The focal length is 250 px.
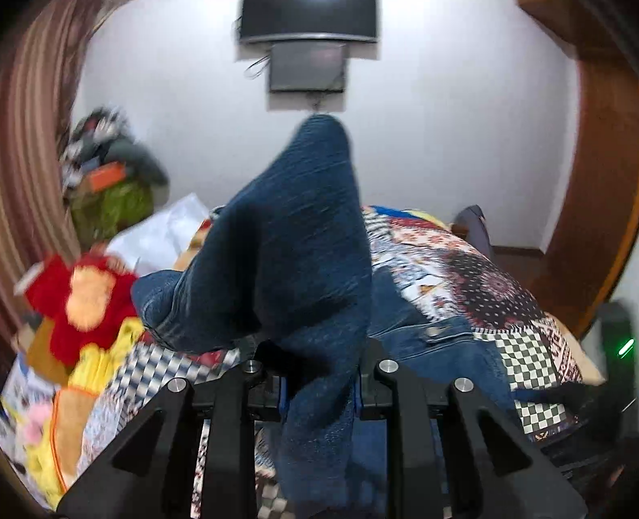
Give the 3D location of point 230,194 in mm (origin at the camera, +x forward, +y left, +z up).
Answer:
(1432, 549, 402)

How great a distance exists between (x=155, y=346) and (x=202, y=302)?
0.301m

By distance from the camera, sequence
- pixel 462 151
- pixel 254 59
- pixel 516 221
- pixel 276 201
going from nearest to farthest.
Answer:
pixel 276 201
pixel 254 59
pixel 462 151
pixel 516 221

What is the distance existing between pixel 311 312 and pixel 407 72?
58.60 inches

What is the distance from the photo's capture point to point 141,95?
40.34 inches

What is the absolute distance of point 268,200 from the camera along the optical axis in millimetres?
62

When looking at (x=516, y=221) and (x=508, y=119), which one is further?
(x=516, y=221)

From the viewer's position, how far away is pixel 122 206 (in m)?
1.083

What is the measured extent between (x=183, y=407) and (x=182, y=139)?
5.294 feet

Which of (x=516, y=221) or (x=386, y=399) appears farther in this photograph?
(x=516, y=221)

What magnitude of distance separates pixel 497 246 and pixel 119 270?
2212 millimetres

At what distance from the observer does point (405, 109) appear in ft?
3.744

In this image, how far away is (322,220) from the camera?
0.066 metres

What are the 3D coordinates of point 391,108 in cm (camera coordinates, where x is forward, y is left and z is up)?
(114.5, -39.5, 83.1)

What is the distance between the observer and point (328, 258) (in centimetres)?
6.9

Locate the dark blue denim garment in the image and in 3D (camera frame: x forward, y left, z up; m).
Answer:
[288, 245], at (0.066, 0.008, 0.004)

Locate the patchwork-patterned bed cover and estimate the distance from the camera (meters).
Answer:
[462, 278], 0.424 meters

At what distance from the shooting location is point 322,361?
0.244ft

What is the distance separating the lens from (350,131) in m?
1.230
